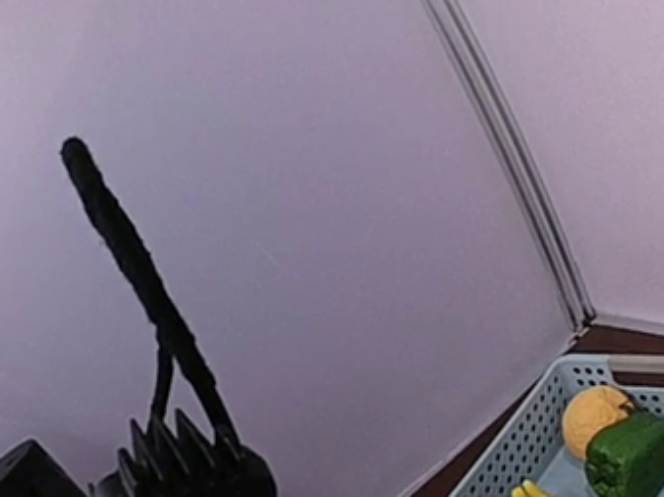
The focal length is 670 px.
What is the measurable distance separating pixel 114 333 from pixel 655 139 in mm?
602

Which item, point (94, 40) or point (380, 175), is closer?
point (94, 40)

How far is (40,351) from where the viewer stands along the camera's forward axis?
601 mm

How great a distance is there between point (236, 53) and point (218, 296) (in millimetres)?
259

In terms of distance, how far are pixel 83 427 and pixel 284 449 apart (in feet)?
0.754

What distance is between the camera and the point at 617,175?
0.733 m

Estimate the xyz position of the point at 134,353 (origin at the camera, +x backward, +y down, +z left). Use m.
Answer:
(-0.645, 0.105, 0.199)

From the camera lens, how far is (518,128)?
2.738 ft

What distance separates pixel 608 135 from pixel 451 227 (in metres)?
0.226

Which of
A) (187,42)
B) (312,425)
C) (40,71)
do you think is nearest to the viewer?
(40,71)

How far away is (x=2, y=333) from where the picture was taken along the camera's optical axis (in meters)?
0.583

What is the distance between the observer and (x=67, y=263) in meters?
0.612

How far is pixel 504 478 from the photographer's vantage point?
613 mm

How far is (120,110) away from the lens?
0.632m

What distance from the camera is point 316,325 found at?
74.0 cm

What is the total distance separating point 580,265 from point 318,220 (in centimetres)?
38.8

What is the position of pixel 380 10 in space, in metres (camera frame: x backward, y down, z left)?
(-0.768, -0.287, -0.061)

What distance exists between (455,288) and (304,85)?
0.313 meters

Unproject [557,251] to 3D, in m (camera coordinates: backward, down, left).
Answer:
(-0.882, 0.001, -0.310)

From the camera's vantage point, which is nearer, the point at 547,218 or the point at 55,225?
the point at 55,225

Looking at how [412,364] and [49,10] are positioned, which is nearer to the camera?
[49,10]

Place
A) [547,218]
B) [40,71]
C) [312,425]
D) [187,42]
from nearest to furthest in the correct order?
[40,71], [187,42], [312,425], [547,218]

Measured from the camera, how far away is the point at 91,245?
2.044 ft
